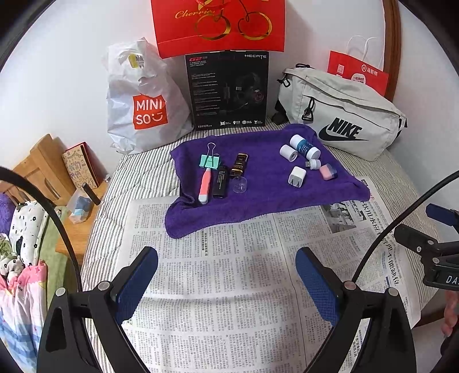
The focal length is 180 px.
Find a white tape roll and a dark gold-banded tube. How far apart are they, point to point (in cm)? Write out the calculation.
White tape roll: at (289, 152), depth ≈ 35.9 cm
Dark gold-banded tube: at (239, 165), depth ≈ 36.0 cm
Gap across the image ≈ 11.4 cm
Depth gap = 36.0 - 35.9 = 0.1 cm
Total distance = √(gap across the image² + depth gap²) = √(11.4² + 0.1²) = 11.4 cm
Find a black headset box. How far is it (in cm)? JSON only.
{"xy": [227, 89], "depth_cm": 39.8}
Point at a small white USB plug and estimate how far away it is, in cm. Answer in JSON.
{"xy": [313, 164], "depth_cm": 34.2}
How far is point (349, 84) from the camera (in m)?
0.31
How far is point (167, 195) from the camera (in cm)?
33.7
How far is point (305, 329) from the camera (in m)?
0.17
